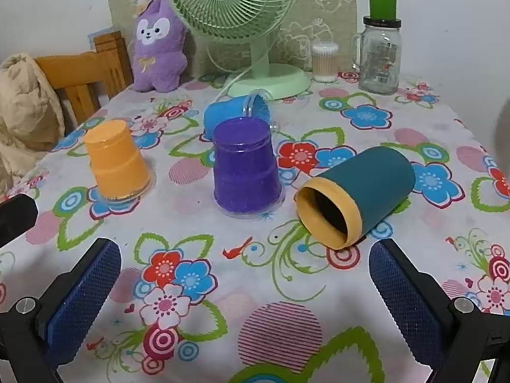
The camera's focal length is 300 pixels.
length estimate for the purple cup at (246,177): 0.093 metres
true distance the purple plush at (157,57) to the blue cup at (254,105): 0.323 metres
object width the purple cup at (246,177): 0.058 metres
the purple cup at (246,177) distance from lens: 0.264 metres
